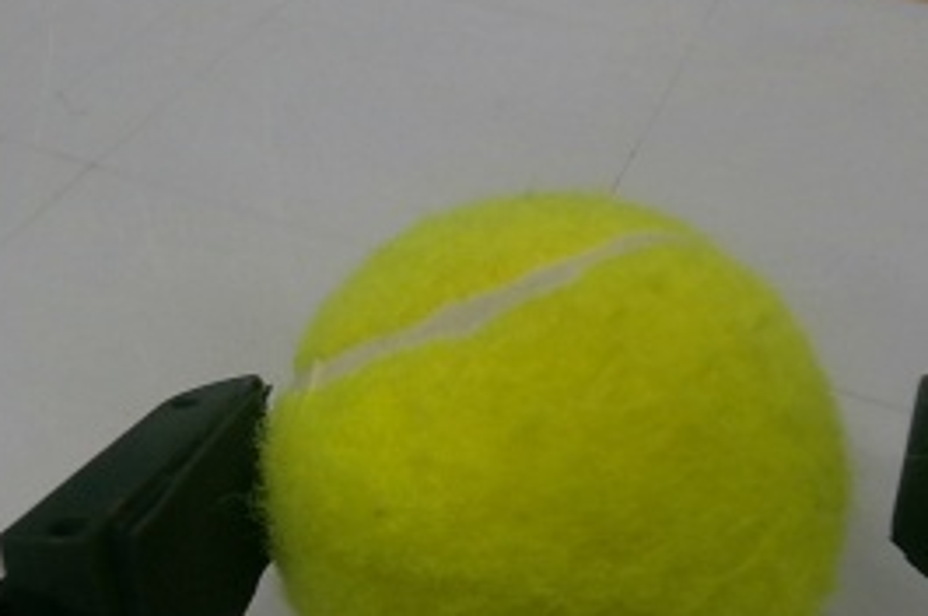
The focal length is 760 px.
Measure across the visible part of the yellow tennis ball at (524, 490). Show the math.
Physical span ~ 5.5 cm
Opposite edges: (270, 525), (842, 447)
Apparent span = sqrt((842 - 270)**2 + (525 - 447)**2) = 577 px
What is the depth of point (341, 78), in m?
0.202
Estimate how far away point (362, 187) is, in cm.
17.7
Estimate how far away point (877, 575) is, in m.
0.122
